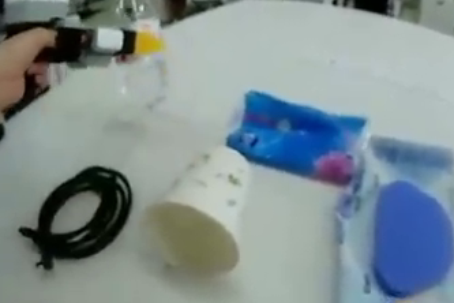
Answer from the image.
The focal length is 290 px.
Q: Which direction, right or left from the camera's perspective, does the paper cup travel if someone pushes it directly toward the blue packet @ (x=292, y=138)?
A: Right
Q: If the blue packet @ (x=292, y=138) were exchanged with the small bottle @ (x=143, y=78), would the blue packet @ (x=292, y=138) have to travel rightward in the camera's view?
A: No
Q: Stretching a string straight from the camera to each, which of the paper cup or the small bottle @ (x=143, y=78) needs more string?
A: The small bottle
